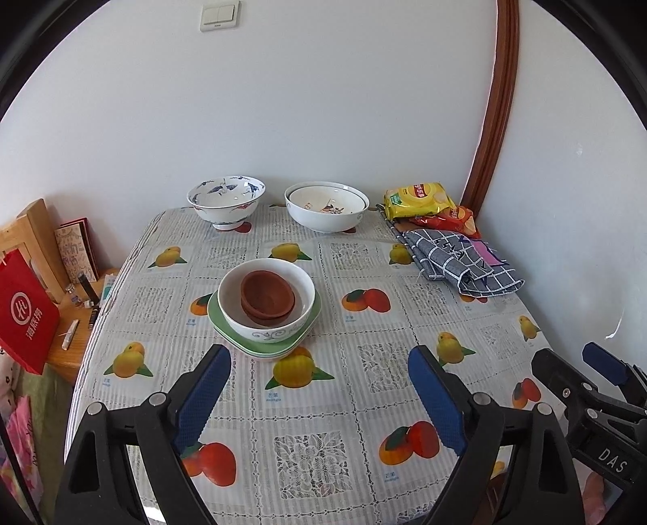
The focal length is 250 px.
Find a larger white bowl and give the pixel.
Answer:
(326, 208)

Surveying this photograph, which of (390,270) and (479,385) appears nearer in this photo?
(479,385)

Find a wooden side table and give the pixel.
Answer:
[68, 355]

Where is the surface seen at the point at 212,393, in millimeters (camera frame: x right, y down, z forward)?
(-45, 47, 90)

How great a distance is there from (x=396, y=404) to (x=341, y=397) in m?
0.074

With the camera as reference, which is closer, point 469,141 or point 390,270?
point 390,270

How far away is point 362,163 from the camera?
0.626m

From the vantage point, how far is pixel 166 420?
62 mm

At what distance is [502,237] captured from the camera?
0.630 metres

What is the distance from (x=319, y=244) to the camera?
513 millimetres

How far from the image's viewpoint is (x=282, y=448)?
0.230m

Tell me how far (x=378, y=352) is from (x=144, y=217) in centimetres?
71.4

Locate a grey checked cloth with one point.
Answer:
(461,258)

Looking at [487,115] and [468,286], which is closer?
[468,286]

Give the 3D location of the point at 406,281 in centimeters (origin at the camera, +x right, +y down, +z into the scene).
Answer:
(16.8, 0.0, 46.1)

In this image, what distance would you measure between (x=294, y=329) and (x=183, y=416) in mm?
222

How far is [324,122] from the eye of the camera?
53.7cm

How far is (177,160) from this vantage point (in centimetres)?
51.7

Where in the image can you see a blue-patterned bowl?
[226, 201]

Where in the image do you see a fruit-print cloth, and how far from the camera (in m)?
(364, 363), 0.325 m

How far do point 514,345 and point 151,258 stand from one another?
2.465ft

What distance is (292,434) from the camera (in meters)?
0.244

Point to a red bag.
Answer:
(24, 315)
